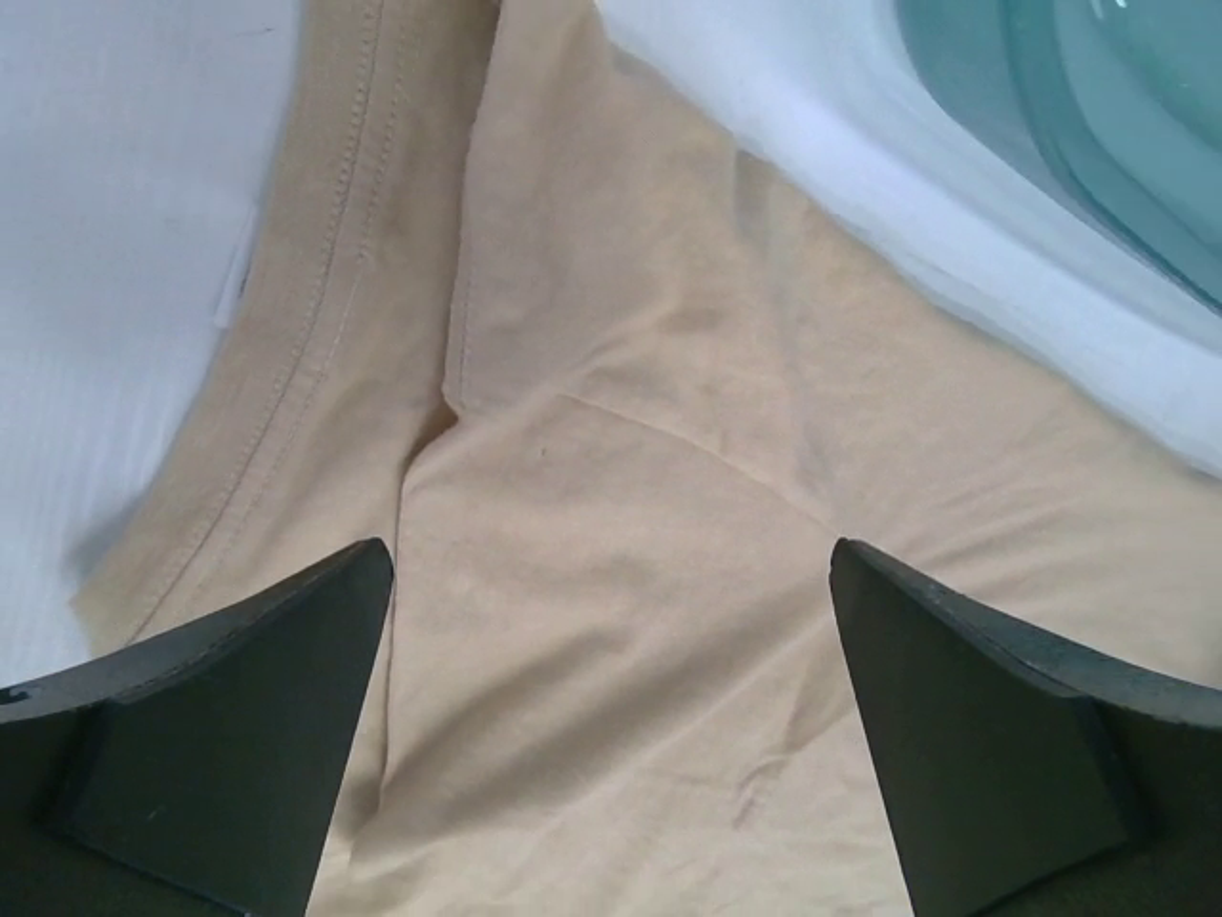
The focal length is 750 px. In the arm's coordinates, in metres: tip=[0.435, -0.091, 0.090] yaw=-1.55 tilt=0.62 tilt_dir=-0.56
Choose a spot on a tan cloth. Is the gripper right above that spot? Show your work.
Tan cloth: at (554, 348)
Where the gripper would land: (507, 449)
Error right in the image ≈ 0.014 m
Error up in the image ≈ 0.029 m
Image right, in the arm's axes = (cos(yaw), sin(yaw)) = (cos(-1.55), sin(-1.55)) = (0.021, -1.000)
Image up, in the arm's axes = (-sin(yaw), cos(yaw)) = (1.000, 0.021)
Move = error right × image right + error up × image up = 0.014 × (0.021, -1.000) + 0.029 × (1.000, 0.021) = (0.029, -0.013) m
Target = tip + move = (0.435, -0.091) + (0.029, -0.013) = (0.464, -0.104) m
Length of the move = √(0.029² + (-0.013)²) = 0.032 m
Lined up (within 0.02 m)? 0.032 ≥ 0.02, so no
